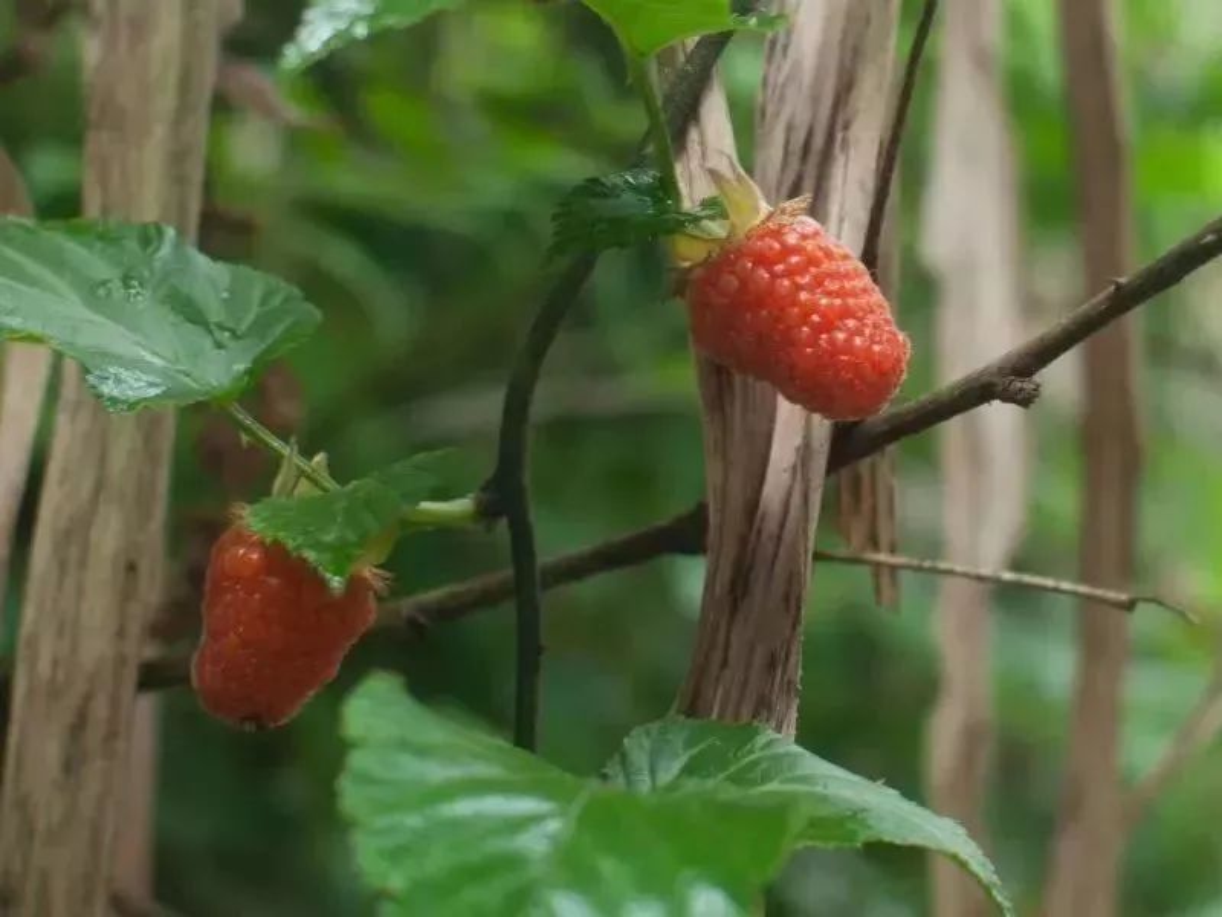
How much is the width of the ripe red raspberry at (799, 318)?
1.4 cm

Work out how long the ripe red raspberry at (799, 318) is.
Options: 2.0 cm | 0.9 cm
2.0 cm

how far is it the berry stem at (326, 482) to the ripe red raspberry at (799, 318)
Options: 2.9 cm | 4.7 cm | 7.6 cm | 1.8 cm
4.7 cm

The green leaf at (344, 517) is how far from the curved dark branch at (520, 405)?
2.0 cm

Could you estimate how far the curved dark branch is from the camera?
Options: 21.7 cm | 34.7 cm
21.7 cm

